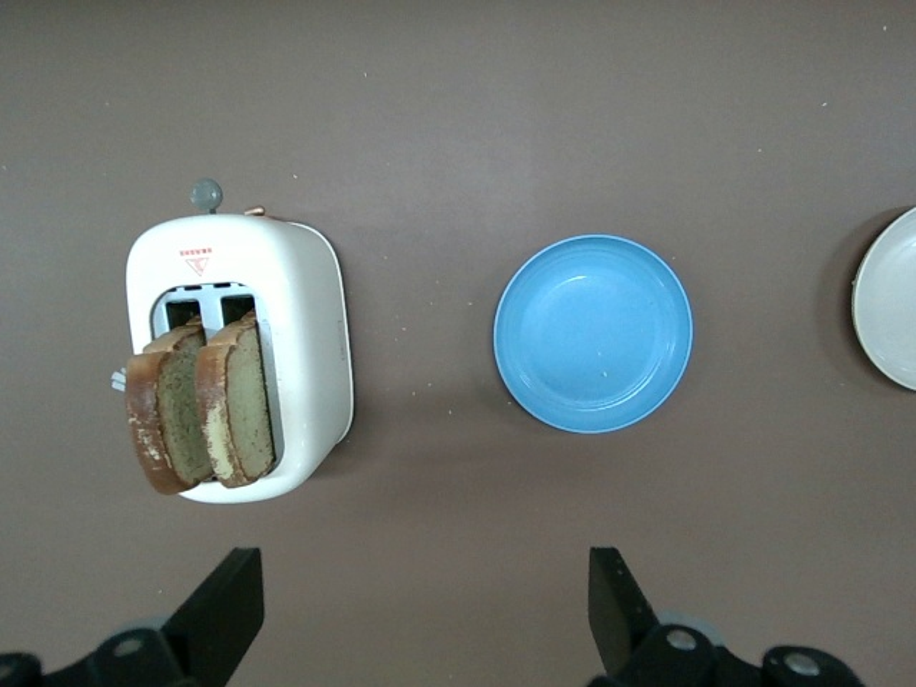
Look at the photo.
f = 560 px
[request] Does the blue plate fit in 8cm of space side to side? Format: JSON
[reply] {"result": false}
